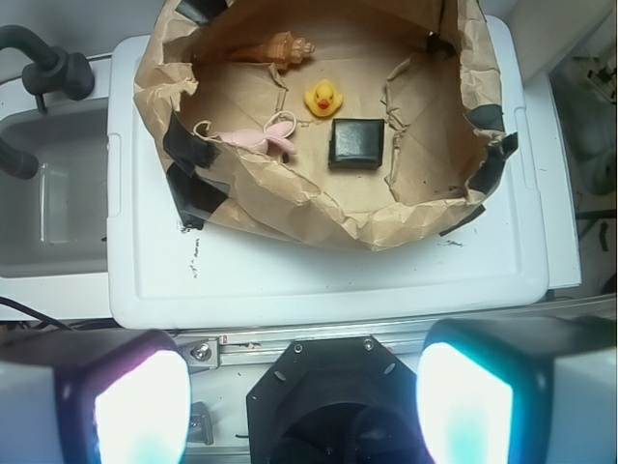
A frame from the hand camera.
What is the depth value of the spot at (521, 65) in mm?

That's 287 mm.

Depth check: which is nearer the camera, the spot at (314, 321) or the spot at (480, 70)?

I'd say the spot at (480, 70).

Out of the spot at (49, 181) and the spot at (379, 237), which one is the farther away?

The spot at (49, 181) is farther.

